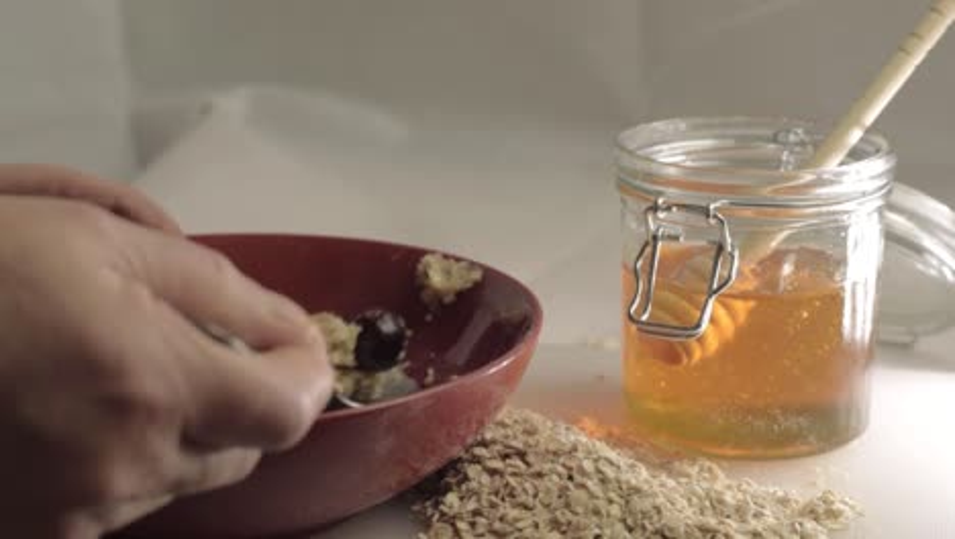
> Which is the closer of the two, the jar rim seen at (745, 180) or pixel (937, 172)?
The jar rim seen at (745, 180).
> Where along the depth axis is the metal clamp latch, counting from the camera?
~75.6 centimeters.
> What's the camera depth reading for pixel (833, 11)?
~101.9 centimeters.
> Who's closer to the camera, pixel (872, 31) or pixel (437, 435)?
Pixel (437, 435).
> How much distance lies between the jar rim seen at (745, 180) and the metal clamp latch seen at (654, 260), point to point?
~4.2 centimeters.
> What distance is there between pixel (937, 172) and pixel (437, 435)?
~42.9 centimeters.
